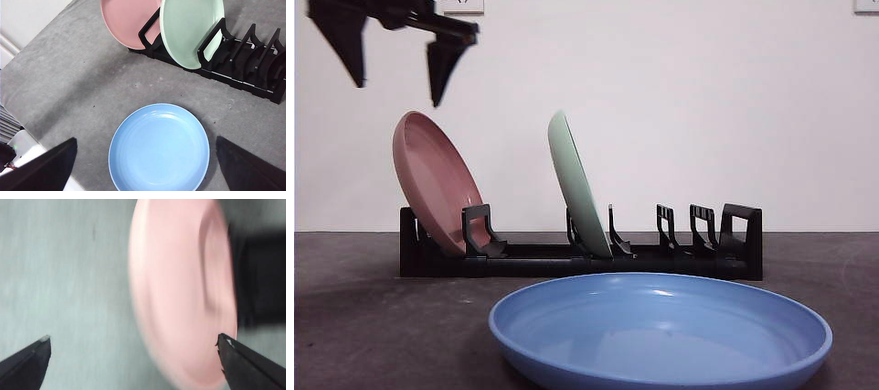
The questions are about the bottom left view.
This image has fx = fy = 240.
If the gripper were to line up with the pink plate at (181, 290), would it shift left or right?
right
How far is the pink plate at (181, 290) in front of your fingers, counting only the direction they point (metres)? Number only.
0.110
